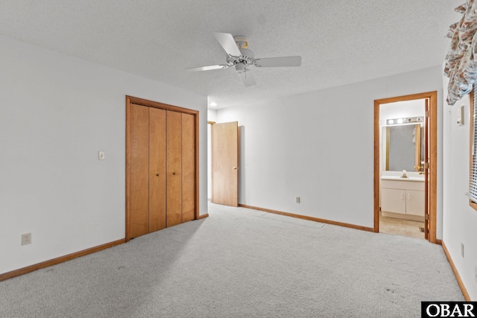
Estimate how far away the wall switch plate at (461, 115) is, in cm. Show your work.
Opposite edges: (461, 105), (461, 125)
Actual size ≈ 17.4 cm
Size in the image = 125 - 105 = 20 px
Focal length ≈ 230 px
Distance = focal length * actual size / size in the image = 230 * 17.4 / 20 = 200.1 cm
